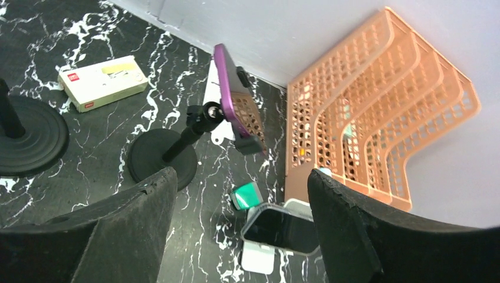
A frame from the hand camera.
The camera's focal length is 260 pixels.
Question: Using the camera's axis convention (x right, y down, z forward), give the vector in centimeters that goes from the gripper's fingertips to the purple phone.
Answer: (-0.2, -4.8, 7.5)

